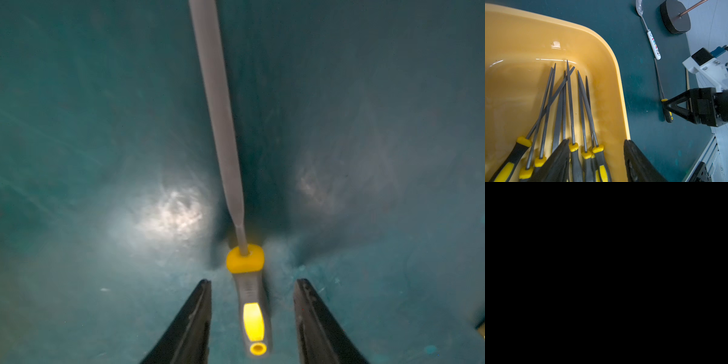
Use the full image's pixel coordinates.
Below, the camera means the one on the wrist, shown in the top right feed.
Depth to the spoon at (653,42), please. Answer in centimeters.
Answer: Roughly 30.1 cm from the viewpoint.
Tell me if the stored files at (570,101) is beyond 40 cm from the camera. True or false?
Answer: false
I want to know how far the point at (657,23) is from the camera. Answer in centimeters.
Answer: 34.9 cm, roughly.
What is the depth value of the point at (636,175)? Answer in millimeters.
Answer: Its depth is about 78 mm.
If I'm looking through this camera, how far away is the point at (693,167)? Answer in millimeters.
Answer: I'd estimate 358 mm.
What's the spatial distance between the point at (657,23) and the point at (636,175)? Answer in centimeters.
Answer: The distance is about 40.8 cm.
